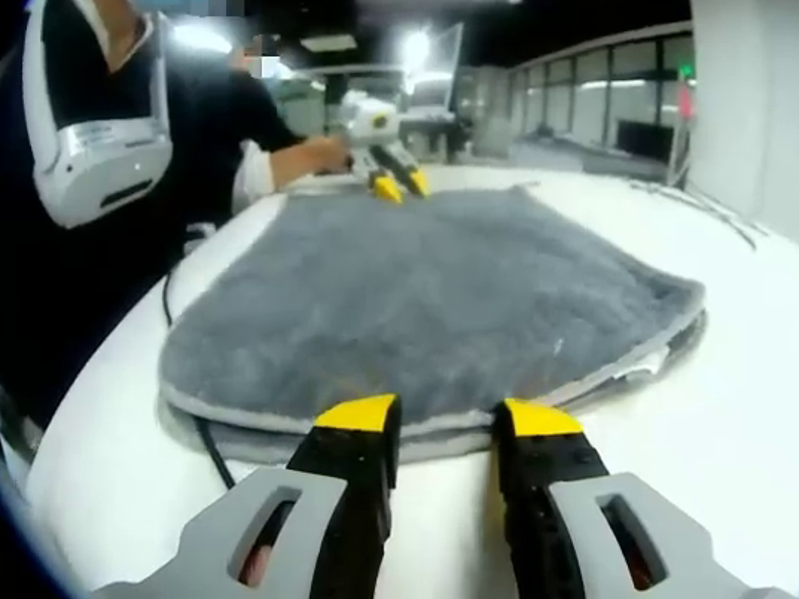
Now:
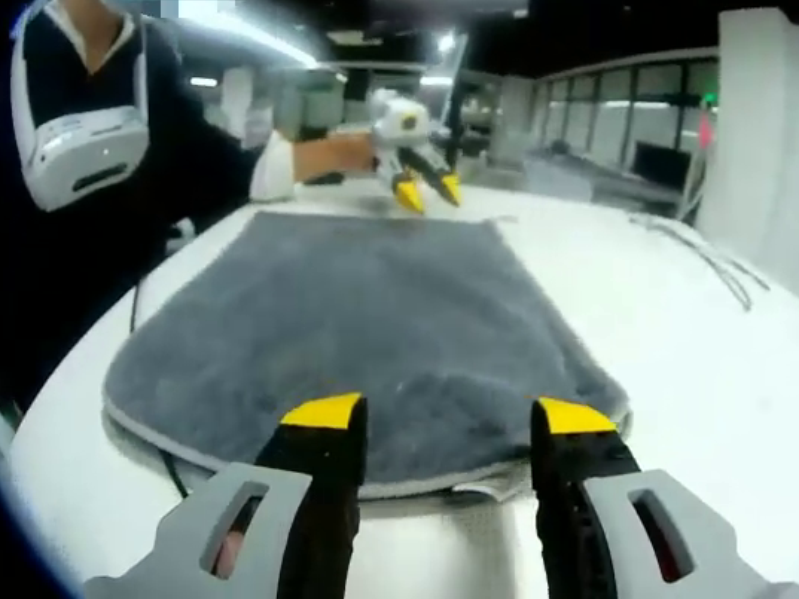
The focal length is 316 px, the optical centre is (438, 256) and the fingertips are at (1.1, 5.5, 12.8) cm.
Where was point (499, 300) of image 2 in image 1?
[560, 241]
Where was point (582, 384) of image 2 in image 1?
[658, 290]
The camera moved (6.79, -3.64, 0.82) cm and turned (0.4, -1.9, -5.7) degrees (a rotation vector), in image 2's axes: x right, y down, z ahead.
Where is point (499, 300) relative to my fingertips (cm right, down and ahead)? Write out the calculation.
Same point in image 1: (560, 241)
Lens distortion: too large to triangulate
Depth ≈ 25.3 cm
Right of the camera = (x - centre x) * depth / focal length = (499 - 438) * 25.3 / 316 = 4.9 cm
Down from the camera = (y - centre y) * depth / focal length = (300 - 256) * 25.3 / 316 = 3.5 cm
From the fingertips = (right, down, depth) - fingertips = (4.9, 3.5, 25.3) - (1.1, 5.5, 12.8) = (3.8, -2.0, 12.5) cm
Would closing now pinch that exact spot? no
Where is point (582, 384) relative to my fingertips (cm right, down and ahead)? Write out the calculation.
Same point in image 1: (658, 290)
Lens distortion: too large to triangulate
Depth ≈ 17.0 cm
Right of the camera ≈ 8.9 cm
Down from the camera ≈ 7.9 cm
From the fingertips = (right, down, depth) - fingertips = (8.9, 7.9, 17.0) - (1.1, 5.5, 12.8) = (7.8, 2.4, 4.2) cm
Would closing now pinch that exact spot? no
